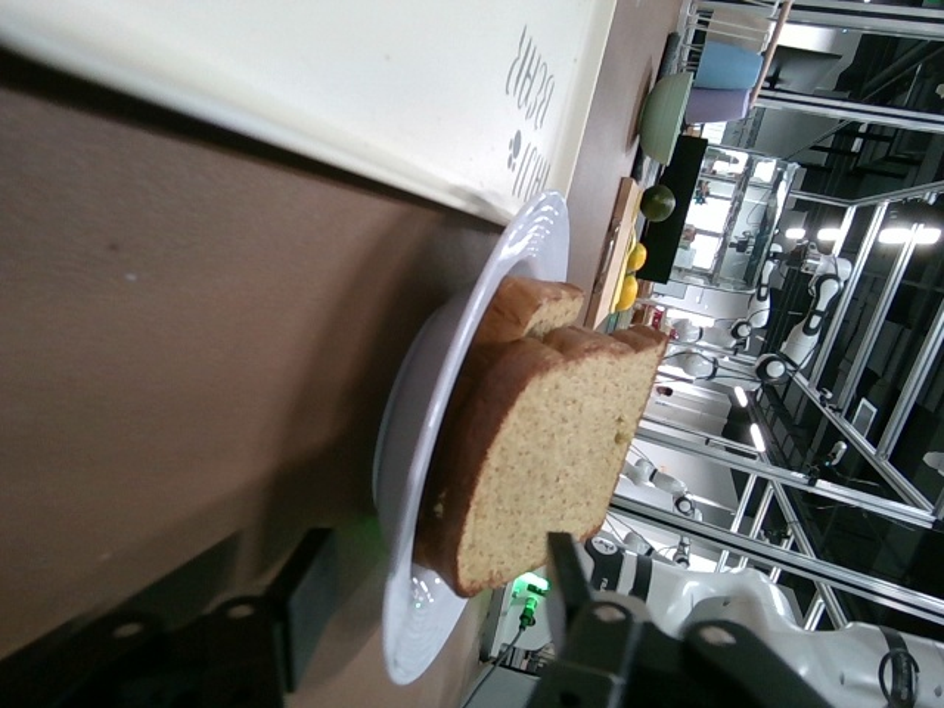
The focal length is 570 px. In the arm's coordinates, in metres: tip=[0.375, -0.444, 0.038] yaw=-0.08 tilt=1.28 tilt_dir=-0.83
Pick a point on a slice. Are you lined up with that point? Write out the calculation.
Slice: at (536, 443)
Going straight down, the gripper lands at: (399, 560)
Gap right in the image ~ 0.068 m
Gap up in the image ~ -0.019 m, after correcting for the viewing angle (in raw pixels, the point is above the landing spot)
Image right, in the arm's axes = (cos(yaw), sin(yaw)) = (cos(-0.08), sin(-0.08)) = (0.997, -0.080)
Image up, in the arm's axes = (-sin(yaw), cos(yaw)) = (0.080, 0.997)
Move = gap right * image right + gap up * image up = 0.068 * (0.997, -0.080) + (-0.019) * (0.080, 0.997) = (0.066, -0.024) m
New position = tip + move = (0.375, -0.444) + (0.066, -0.024) = (0.441, -0.468) m
Distance to move = sqrt(0.066**2 + (-0.024)**2) = 0.070 m
Lined up (within 0.02 m)? 0.070 >= 0.02, so no
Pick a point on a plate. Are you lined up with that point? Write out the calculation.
Plate: at (421, 605)
Going straight down, the gripper lands at: (399, 560)
Gap right in the image ~ 0.015 m
Gap up in the image ~ -0.080 m
Image right, in the arm's axes = (cos(yaw), sin(yaw)) = (cos(-0.08), sin(-0.08)) = (0.997, -0.080)
Image up, in the arm's axes = (-sin(yaw), cos(yaw)) = (0.080, 0.997)
Move = gap right * image right + gap up * image up = 0.015 * (0.997, -0.080) + (-0.080) * (0.080, 0.997) = (0.009, -0.081) m
New position = tip + move = (0.375, -0.444) + (0.009, -0.081) = (0.384, -0.525) m
Distance to move = sqrt(0.009**2 + (-0.081)**2) = 0.081 m
Lined up (within 0.02 m)? 0.081 >= 0.02, so no
